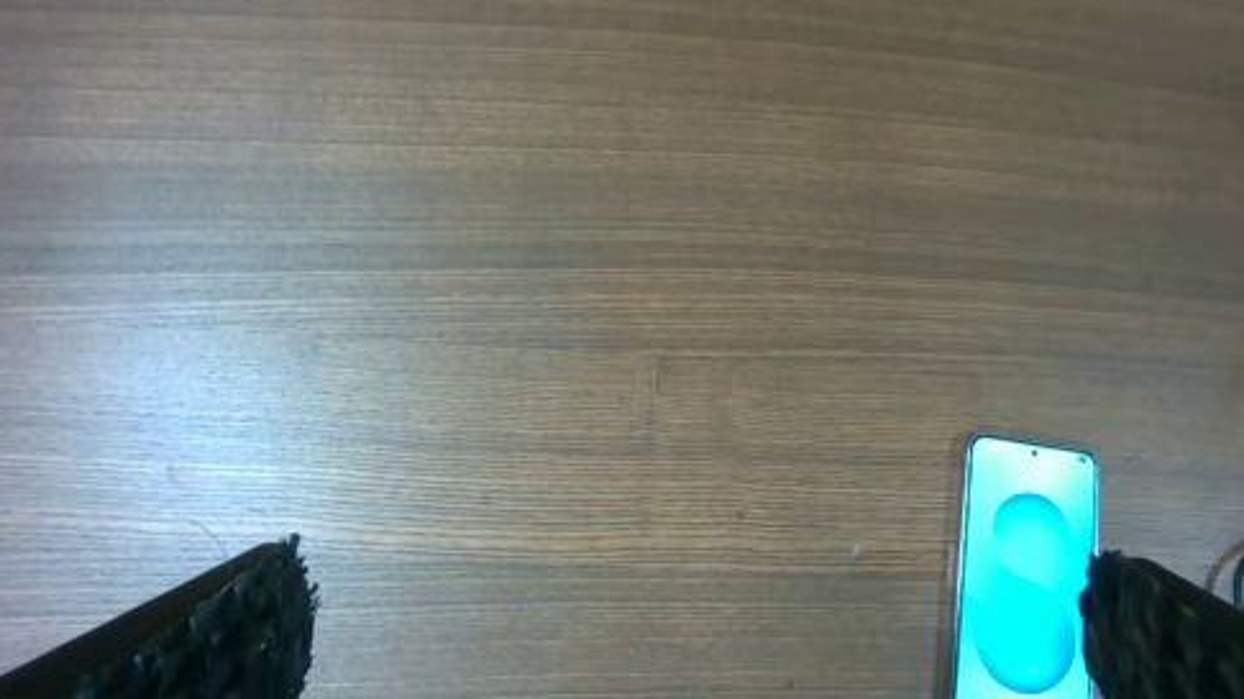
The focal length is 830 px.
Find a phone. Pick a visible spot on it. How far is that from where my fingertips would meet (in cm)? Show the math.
Where the fingertips would meet: pixel (705, 596), depth ~ 9.5 cm
Phone: pixel (1022, 684), depth ~ 40.2 cm
Forward = object depth - fingertip depth = 40.2 - 9.5 = 30.7 cm
Right of the fingertips ~ 15.2 cm
Down from the fingertips ~ 15.3 cm
Total distance = sqrt(forward**2 + right**2 + down**2) = sqrt(30.7**2 + 15.2**2 + 15.3**2) = 37.5 cm
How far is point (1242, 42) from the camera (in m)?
0.525
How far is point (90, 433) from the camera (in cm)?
38.2
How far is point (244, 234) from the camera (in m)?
0.415
